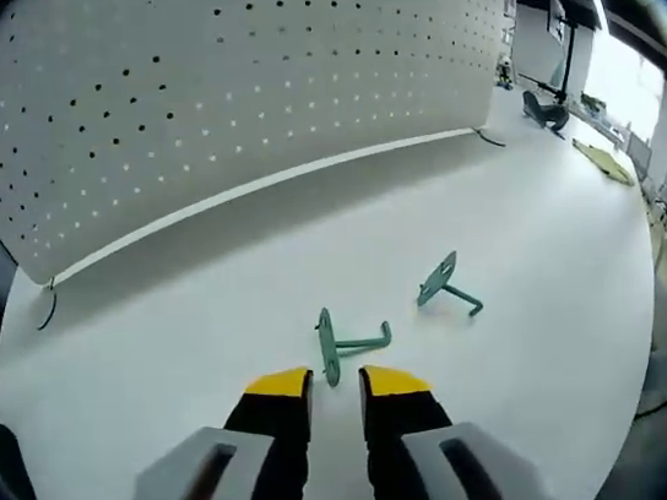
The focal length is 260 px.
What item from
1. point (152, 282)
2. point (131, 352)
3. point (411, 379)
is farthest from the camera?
point (152, 282)

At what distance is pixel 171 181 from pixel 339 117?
0.583ft

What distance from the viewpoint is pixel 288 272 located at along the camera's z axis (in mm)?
183

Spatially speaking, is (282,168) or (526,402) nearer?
(526,402)

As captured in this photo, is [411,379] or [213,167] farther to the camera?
[213,167]

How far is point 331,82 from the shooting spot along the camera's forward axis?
21.2 centimetres

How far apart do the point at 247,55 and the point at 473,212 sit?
250 millimetres

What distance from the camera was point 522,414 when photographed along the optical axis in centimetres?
10.4

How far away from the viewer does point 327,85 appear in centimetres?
21.2

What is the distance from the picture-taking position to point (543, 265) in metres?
0.18

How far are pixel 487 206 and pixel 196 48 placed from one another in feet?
1.00

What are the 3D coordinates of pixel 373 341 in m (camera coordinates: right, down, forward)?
(0.023, 0.054, 0.145)

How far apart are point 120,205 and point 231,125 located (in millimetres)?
128

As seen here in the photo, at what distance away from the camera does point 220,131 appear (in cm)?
19.3

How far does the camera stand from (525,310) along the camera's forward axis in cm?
15.4

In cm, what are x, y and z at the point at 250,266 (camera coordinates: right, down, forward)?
(-6.2, 1.2, 18.6)

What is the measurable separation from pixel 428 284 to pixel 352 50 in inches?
8.68

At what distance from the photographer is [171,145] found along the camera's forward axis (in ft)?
0.57

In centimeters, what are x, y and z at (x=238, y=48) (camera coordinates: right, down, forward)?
(-7.5, -15.9, 14.8)

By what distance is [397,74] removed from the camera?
0.24 meters

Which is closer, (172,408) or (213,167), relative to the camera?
(172,408)

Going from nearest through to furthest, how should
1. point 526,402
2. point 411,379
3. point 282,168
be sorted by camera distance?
point 411,379, point 526,402, point 282,168

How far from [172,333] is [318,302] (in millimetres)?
105
